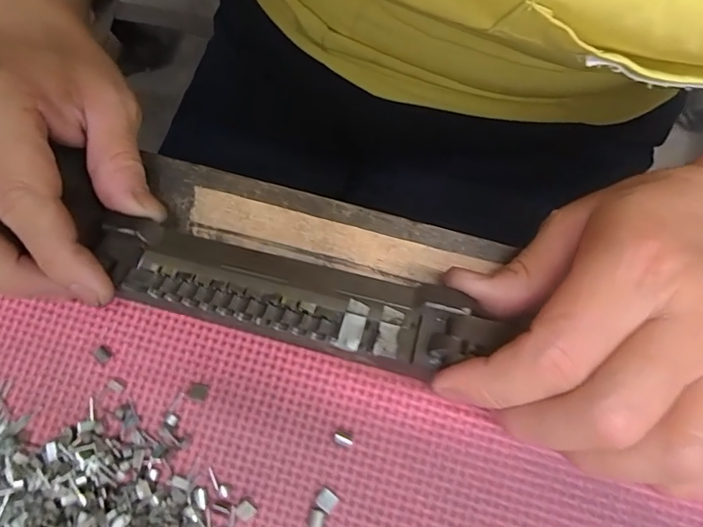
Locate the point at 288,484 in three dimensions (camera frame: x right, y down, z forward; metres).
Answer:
(-0.024, 0.083, 0.171)

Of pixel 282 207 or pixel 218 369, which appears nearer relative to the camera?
pixel 218 369

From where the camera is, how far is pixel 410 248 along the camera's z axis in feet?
0.65

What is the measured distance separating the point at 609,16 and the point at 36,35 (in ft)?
0.66

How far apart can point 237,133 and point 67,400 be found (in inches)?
11.92

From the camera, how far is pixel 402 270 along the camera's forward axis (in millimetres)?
197

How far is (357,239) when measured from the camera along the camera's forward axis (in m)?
0.20

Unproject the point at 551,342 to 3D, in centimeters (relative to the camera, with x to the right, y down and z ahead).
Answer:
(5.6, 2.2, 12.7)

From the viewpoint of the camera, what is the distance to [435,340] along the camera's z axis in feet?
0.53

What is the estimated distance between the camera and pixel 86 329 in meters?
0.19

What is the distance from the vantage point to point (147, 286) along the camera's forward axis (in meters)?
0.18

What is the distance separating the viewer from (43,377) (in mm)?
182

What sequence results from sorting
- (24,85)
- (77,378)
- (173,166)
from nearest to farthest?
1. (24,85)
2. (77,378)
3. (173,166)

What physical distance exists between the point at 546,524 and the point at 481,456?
0.103 feet

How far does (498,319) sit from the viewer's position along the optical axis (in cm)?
16.5

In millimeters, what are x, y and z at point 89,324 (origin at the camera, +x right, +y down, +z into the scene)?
(-107, 25, 186)

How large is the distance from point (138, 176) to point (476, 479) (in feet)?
0.59

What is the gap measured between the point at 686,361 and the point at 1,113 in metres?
0.23

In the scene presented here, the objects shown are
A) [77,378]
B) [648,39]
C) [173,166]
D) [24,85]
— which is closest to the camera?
[648,39]

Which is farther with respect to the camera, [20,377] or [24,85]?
[20,377]

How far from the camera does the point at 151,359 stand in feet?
0.60

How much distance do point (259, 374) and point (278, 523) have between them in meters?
0.06
